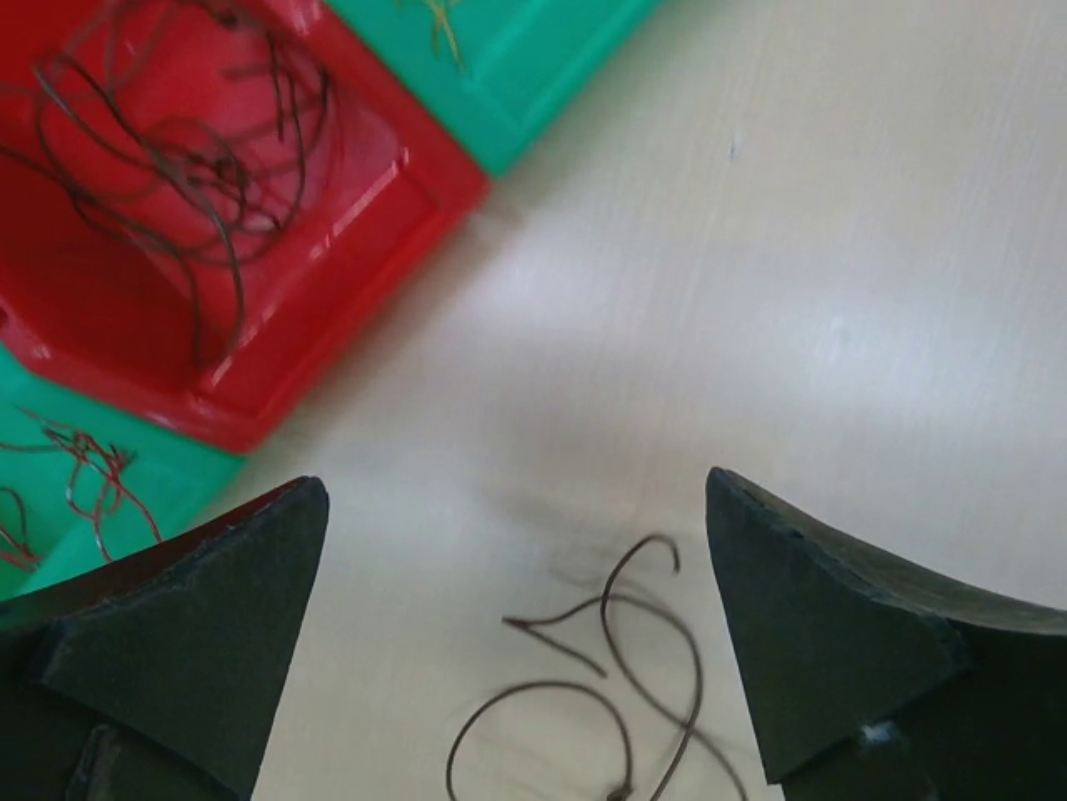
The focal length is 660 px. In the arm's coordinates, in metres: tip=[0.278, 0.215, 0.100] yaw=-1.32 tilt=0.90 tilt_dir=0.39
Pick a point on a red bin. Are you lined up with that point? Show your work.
Red bin: at (130, 316)
Spot straight below the gripper: (564, 465)
Error right in the picture ~ -0.134 m
Error up in the picture ~ 0.051 m
Picture right, in the arm's axes = (cos(yaw), sin(yaw)) = (cos(-1.32), sin(-1.32)) = (0.248, -0.969)
Picture up, in the arm's axes = (-sin(yaw), cos(yaw)) = (0.969, 0.248)
Move = error right * picture right + error up * picture up = -0.134 * (0.248, -0.969) + 0.051 * (0.969, 0.248) = (0.016, 0.142) m
Target = tip + move = (0.278, 0.215) + (0.016, 0.142) = (0.294, 0.357) m
Length of the move = sqrt(0.016**2 + 0.142**2) = 0.143 m
Lined up (within 0.02 m)? 0.143 >= 0.02, so no
